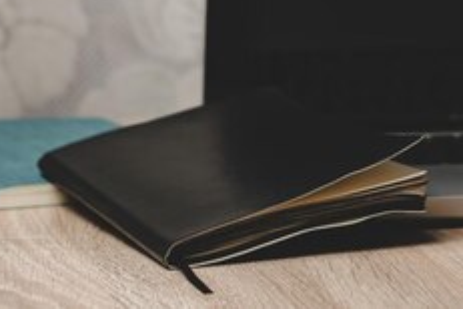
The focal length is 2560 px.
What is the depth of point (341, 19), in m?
1.589
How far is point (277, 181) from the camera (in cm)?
139.7
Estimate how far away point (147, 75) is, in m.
1.748
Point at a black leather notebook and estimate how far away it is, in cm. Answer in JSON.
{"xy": [235, 177], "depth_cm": 140.6}
